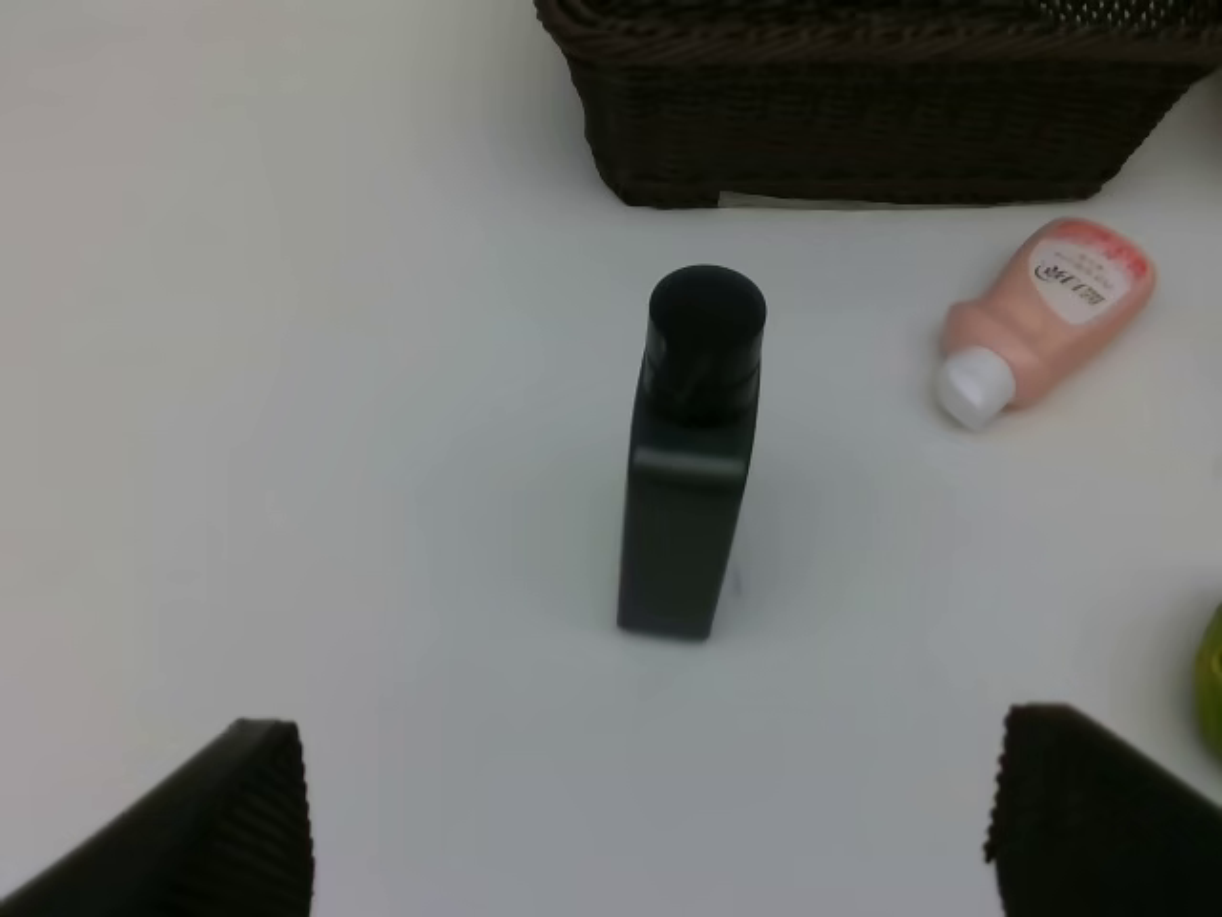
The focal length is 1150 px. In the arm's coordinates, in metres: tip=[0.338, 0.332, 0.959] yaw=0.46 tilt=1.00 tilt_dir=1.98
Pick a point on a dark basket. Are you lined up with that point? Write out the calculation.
Dark basket: pixel (860, 115)
Going straight down, the gripper lands: below the image
Gap right in the image ~ 0.115 m
Gap up in the image ~ 0.346 m
Image right, in the arm's axes = (cos(yaw), sin(yaw)) = (cos(0.46), sin(0.46)) = (0.896, 0.444)
Image up, in the arm's axes = (-sin(yaw), cos(yaw)) = (-0.444, 0.896)
Move = gap right * image right + gap up * image up = 0.115 * (0.896, 0.444) + 0.346 * (-0.444, 0.896) = (-0.051, 0.361) m
New position = tip + move = (0.338, 0.332) + (-0.051, 0.361) = (0.287, 0.693) m
Length of the move = sqrt((-0.051)**2 + 0.361**2) = 0.365 m
Lined up (within 0.02 m)? 0.365 >= 0.02, so no
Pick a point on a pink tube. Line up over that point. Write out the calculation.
Pink tube: pixel (1049, 316)
Going straight down, the gripper lands: below the image
Gap right in the image ~ 0.187 m
Gap up in the image ~ 0.265 m
Image right, in the arm's axes = (cos(yaw), sin(yaw)) = (cos(0.46), sin(0.46)) = (0.896, 0.444)
Image up, in the arm's axes = (-sin(yaw), cos(yaw)) = (-0.444, 0.896)
Move = gap right * image right + gap up * image up = 0.187 * (0.896, 0.444) + 0.265 * (-0.444, 0.896) = (0.050, 0.320) m
New position = tip + move = (0.338, 0.332) + (0.050, 0.320) = (0.388, 0.652) m
Length of the move = sqrt(0.050**2 + 0.320**2) = 0.324 m
Lined up before moving (within 0.02 m)? 0.324 >= 0.02, so no
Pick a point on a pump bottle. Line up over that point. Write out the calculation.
Pump bottle: pixel (692, 461)
Going straight down, the gripper lands: below the image
Gap right in the image ~ 0.029 m
Gap up in the image ~ 0.135 m
Image right, in the arm's axes = (cos(yaw), sin(yaw)) = (cos(0.46), sin(0.46)) = (0.896, 0.444)
Image up, in the arm's axes = (-sin(yaw), cos(yaw)) = (-0.444, 0.896)
Move = gap right * image right + gap up * image up = 0.029 * (0.896, 0.444) + 0.135 * (-0.444, 0.896) = (-0.034, 0.134) m
New position = tip + move = (0.338, 0.332) + (-0.034, 0.134) = (0.304, 0.466) m
Length of the move = sqrt((-0.034)**2 + 0.134**2) = 0.138 m
Lined up before moving (within 0.02 m)? 0.138 >= 0.02, so no
